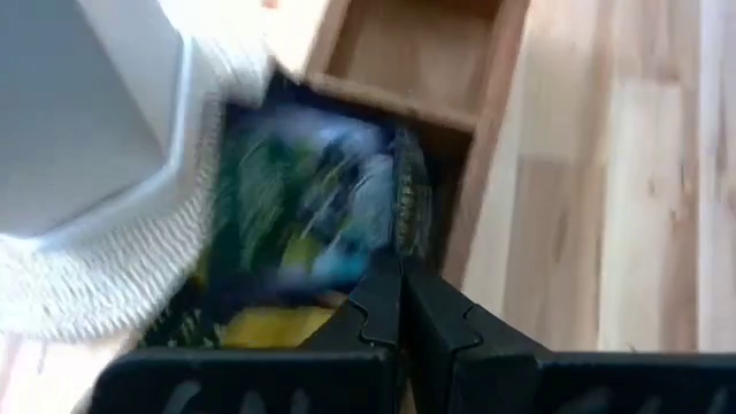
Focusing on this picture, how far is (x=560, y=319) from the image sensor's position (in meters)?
0.171

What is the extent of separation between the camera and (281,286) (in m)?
0.119

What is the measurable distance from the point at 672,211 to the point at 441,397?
0.176 metres

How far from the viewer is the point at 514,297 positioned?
173 mm

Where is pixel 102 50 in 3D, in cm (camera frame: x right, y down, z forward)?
(-7.6, -4.5, 10.4)

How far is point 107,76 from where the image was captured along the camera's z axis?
0.110 meters

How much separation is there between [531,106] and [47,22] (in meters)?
0.189

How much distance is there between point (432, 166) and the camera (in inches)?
6.01

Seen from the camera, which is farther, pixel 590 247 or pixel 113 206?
pixel 590 247

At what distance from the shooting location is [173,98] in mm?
160

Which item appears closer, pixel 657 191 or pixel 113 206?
pixel 113 206

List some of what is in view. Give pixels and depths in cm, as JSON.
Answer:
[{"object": "tray", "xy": [420, 58], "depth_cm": 18.9}]

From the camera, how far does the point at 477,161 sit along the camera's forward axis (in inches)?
5.43

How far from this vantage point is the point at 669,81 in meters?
0.190

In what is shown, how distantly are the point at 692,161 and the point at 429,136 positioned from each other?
14.0cm

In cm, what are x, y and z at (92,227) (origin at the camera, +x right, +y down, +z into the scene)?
(-12.0, 0.7, 15.9)

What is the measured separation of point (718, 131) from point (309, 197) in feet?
0.671

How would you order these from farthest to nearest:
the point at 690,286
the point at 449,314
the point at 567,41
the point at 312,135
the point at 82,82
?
1. the point at 567,41
2. the point at 690,286
3. the point at 312,135
4. the point at 82,82
5. the point at 449,314
